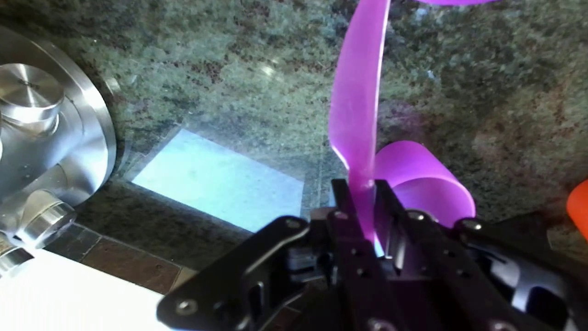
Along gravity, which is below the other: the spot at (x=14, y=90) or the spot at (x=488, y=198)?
The spot at (x=488, y=198)
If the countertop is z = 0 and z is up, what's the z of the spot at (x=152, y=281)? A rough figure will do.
4cm
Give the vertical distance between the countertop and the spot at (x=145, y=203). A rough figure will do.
0cm
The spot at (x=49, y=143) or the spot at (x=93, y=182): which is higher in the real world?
The spot at (x=49, y=143)
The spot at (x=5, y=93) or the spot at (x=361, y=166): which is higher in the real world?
The spot at (x=361, y=166)
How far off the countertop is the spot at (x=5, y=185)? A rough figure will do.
11cm
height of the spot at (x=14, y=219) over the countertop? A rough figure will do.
8cm
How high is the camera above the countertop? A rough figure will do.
29cm
